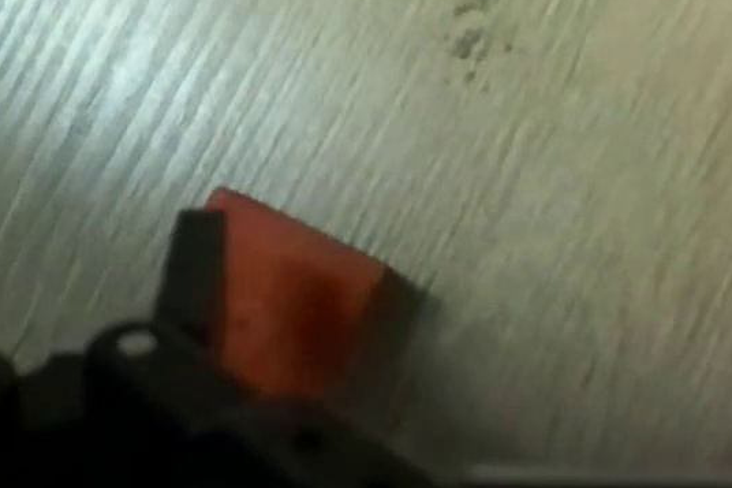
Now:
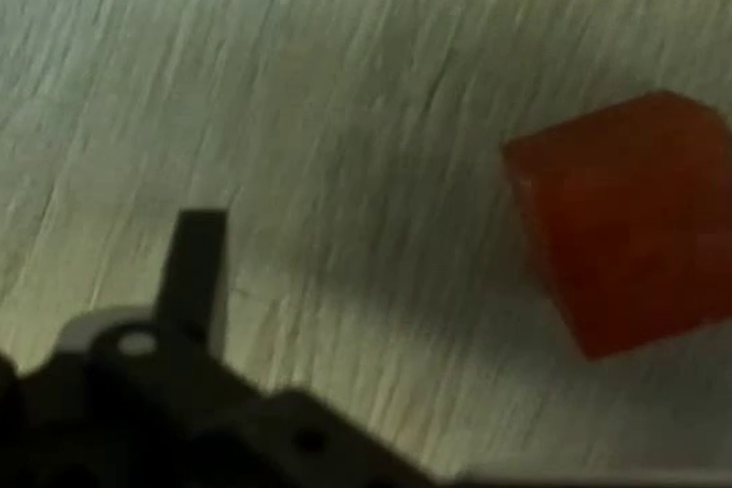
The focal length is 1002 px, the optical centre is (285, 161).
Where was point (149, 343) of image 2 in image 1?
on the gripper
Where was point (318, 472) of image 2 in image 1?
on the gripper
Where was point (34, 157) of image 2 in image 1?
out of view
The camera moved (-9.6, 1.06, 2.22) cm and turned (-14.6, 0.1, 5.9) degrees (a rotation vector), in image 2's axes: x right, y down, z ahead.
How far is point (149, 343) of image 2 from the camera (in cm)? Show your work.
Same point in image 1: it moves with the camera, so can't triangulate
Depth ≈ 11.5 cm
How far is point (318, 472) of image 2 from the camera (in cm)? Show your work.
Same point in image 1: it moves with the camera, so can't triangulate
Depth ≈ 8.7 cm
